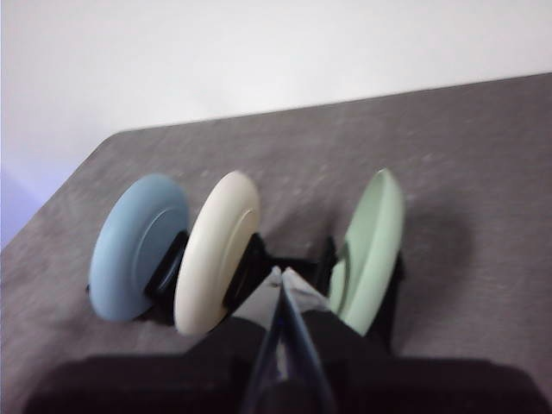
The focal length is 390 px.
Okay, and how long is the blue plate near 148,216? Reply in plain English.
Answer:
The maximum extent of the blue plate near 148,216 is roughly 18.3 centimeters.
